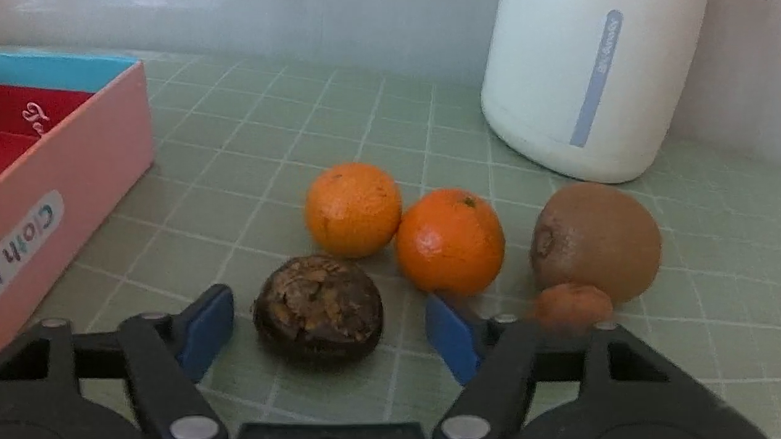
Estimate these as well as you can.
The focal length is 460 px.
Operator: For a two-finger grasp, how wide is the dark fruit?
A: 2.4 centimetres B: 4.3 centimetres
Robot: B
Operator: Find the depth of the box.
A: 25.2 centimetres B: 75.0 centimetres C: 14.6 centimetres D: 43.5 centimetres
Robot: C
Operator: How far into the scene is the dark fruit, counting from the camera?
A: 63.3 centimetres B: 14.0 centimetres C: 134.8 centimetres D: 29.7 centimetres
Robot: B
